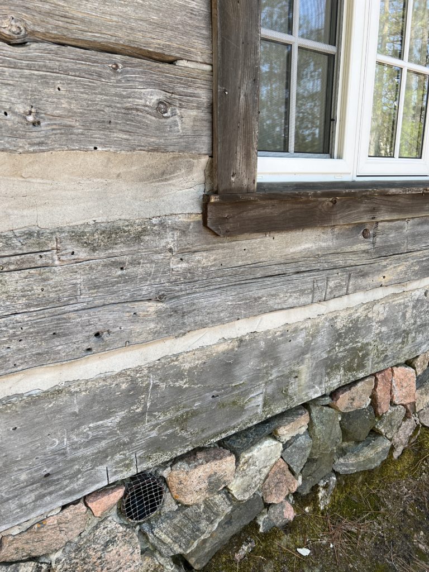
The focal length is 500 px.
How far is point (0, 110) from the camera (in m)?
0.944
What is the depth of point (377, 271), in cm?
159.2
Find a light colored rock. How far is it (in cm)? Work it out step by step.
Location: (187, 525)
Edge pixels: (150, 543), (232, 503)
Apparent span = sqrt((232 - 150)**2 + (543 - 503)**2) = 91 px
Actual span ~ 24.2 cm
Distance from the camera = focal length * actual span / apparent span = 500 * 24.2 / 91 = 133.0 cm
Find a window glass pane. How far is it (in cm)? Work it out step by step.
Location: (274, 97)
Edge pixels: (272, 149), (275, 43)
Apparent span = sqrt((275 - 272)**2 + (149 - 43)**2) = 106 px
Actual span ~ 30.0 cm
Distance from the camera = focal length * actual span / apparent span = 500 * 30.0 / 106 = 141.5 cm
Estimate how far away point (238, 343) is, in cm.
133.8
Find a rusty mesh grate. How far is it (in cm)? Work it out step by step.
Location: (142, 497)
Edge pixels: (130, 520), (153, 475)
Apparent span = sqrt((153 - 130)**2 + (520 - 475)**2) = 51 px
Actual span ~ 13.0 cm
Distance from the camera = focal length * actual span / apparent span = 500 * 13.0 / 51 = 127.5 cm
